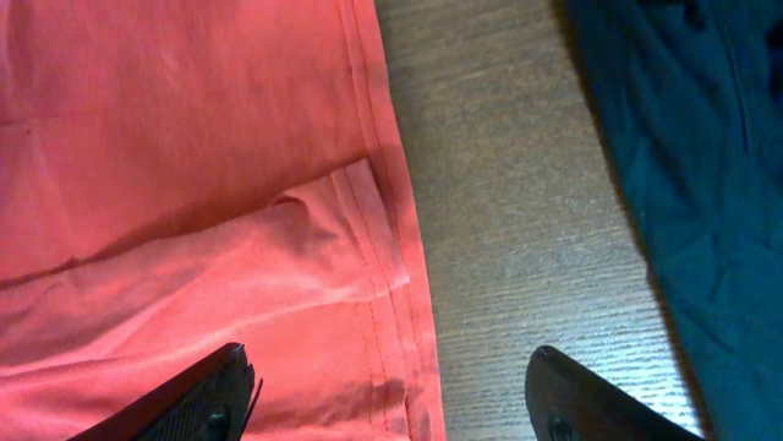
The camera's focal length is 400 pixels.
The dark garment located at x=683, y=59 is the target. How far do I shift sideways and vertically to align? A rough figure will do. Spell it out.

right one hundred millimetres, up sixty-five millimetres

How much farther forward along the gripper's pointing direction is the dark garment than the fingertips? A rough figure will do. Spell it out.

seventy-four millimetres

